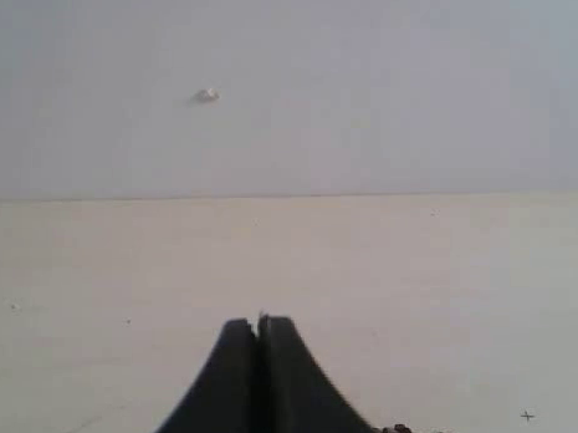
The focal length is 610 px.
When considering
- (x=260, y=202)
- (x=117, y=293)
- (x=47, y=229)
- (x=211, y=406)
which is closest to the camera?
(x=211, y=406)

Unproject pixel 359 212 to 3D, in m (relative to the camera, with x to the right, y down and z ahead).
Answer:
(0.084, -0.005, 0.736)

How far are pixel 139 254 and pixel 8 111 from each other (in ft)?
0.67

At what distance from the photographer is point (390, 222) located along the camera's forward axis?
720mm

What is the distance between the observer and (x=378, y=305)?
55.1cm

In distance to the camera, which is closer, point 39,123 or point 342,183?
point 39,123

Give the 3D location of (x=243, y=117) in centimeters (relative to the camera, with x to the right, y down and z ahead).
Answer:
(-5.2, -11.2, 68.9)

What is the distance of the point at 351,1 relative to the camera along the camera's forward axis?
661 mm

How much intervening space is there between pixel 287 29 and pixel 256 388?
1.990 feet

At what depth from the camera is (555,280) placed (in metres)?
0.64

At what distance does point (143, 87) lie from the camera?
0.64m

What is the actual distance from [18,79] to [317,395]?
1.974ft

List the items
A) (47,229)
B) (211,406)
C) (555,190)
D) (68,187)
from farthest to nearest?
(555,190)
(68,187)
(47,229)
(211,406)

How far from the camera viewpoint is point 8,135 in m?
0.62

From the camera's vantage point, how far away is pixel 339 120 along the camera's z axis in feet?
2.38

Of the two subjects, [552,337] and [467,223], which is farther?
[467,223]

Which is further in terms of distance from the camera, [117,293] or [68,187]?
[68,187]

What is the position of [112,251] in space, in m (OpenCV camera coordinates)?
(-0.169, 0.034, 0.579)

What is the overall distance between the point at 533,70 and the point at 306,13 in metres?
0.30

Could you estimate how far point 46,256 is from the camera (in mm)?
554

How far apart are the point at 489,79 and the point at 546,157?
0.15m

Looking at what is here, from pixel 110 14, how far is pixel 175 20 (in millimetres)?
66

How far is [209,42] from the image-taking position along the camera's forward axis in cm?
63.8
